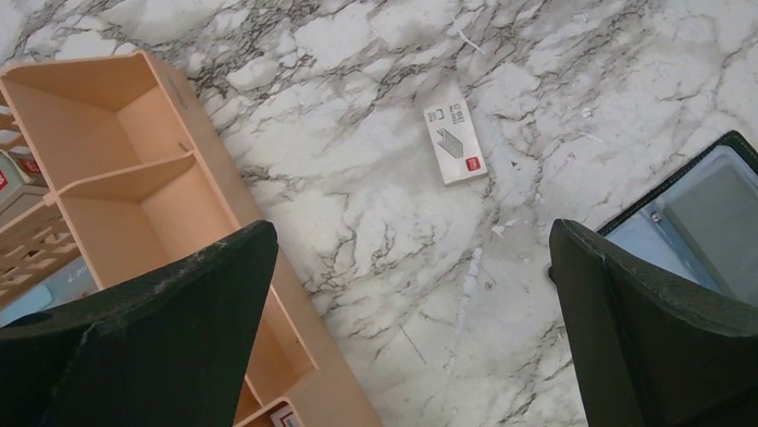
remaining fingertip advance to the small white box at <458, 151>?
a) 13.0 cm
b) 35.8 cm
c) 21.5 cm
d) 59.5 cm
a) 13.0 cm

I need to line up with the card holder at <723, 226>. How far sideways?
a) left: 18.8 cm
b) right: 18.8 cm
b) right: 18.8 cm

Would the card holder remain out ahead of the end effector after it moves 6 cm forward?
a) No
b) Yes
b) Yes

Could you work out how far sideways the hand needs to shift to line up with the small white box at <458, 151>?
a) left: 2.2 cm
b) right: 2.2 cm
b) right: 2.2 cm

